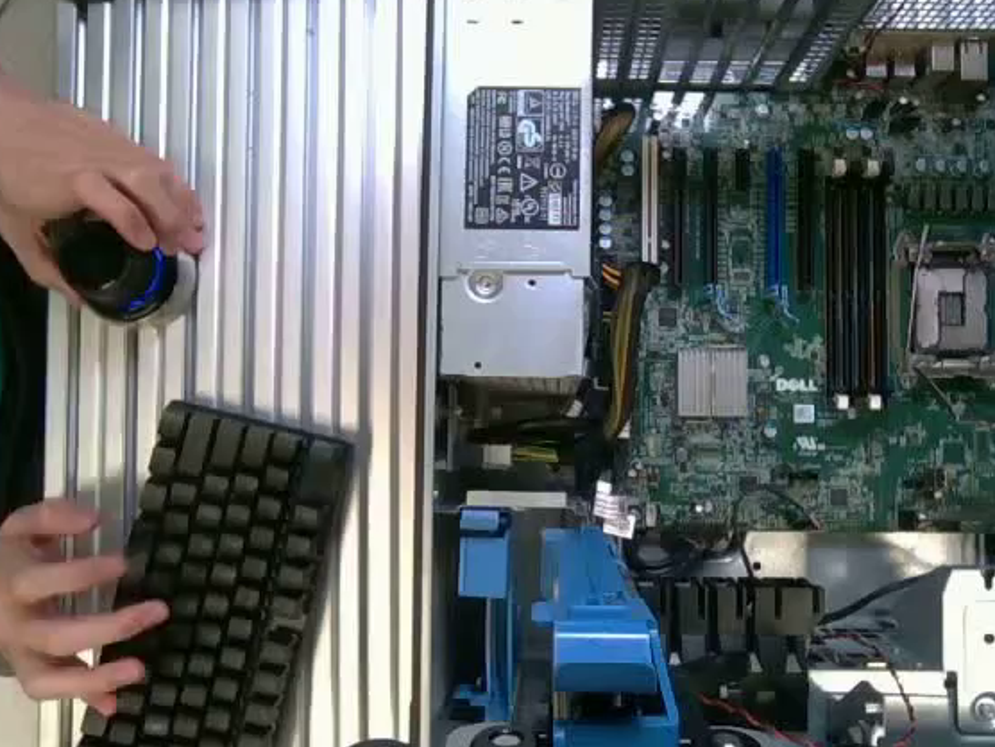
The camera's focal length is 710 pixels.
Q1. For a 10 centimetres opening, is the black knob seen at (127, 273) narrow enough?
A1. Yep.

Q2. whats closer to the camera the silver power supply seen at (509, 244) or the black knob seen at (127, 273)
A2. The silver power supply.

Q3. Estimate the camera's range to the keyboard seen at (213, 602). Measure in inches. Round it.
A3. 17 inches.

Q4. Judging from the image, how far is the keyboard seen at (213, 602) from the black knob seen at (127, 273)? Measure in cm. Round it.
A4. 21 centimetres.

